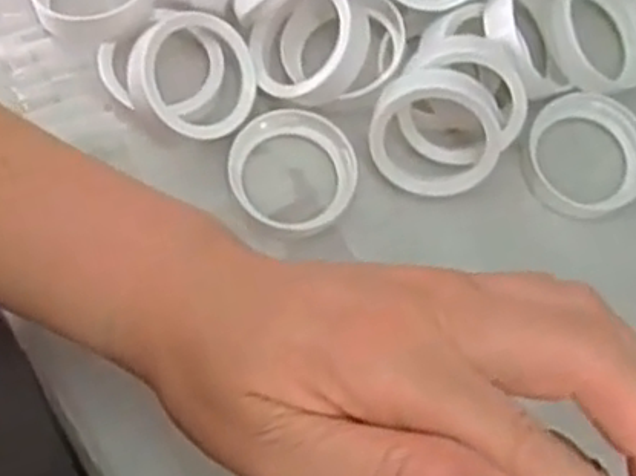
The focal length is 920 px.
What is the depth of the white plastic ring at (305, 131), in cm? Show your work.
Opposite edges: (226, 170), (358, 170)
Actual size: about 5.5 cm
Size in pixels = 358 - 226 = 132 px
Depth = focal length * actual size / size in pixels = 920 * 5.5 / 132 = 38.3 cm
